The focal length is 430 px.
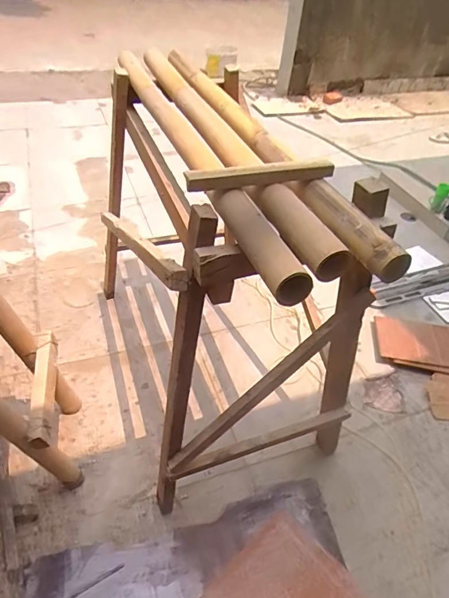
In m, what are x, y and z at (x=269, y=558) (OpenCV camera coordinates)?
(0.123, 0.708, 1.175)

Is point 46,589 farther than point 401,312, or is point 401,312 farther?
point 401,312

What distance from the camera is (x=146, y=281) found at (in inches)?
78.30

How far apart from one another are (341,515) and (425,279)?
1330mm

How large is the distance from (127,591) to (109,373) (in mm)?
705

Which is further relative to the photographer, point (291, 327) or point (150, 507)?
point (291, 327)

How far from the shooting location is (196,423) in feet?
4.888

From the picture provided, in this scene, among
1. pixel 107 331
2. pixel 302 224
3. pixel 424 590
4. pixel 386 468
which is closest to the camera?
pixel 302 224

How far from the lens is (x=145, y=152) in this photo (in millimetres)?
1163

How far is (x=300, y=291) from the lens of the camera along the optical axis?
654 millimetres

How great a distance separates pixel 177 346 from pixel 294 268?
0.383 meters

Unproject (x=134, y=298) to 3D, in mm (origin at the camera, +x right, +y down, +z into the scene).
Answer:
(-383, -1, 1831)

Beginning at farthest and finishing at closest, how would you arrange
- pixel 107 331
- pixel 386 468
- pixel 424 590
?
pixel 107 331
pixel 386 468
pixel 424 590

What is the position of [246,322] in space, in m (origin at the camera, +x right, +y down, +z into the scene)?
(0.096, 0.103, 1.867)

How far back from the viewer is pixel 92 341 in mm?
1712

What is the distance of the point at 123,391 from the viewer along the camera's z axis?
1.545m

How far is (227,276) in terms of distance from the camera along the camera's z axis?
78.5 centimetres

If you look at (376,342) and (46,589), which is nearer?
(46,589)

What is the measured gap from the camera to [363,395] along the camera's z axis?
5.312 feet

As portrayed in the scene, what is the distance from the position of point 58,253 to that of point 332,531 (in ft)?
5.480

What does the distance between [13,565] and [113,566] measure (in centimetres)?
25.6

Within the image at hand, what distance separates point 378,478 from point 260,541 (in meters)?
0.450

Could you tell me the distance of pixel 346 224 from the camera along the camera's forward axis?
76.9 centimetres
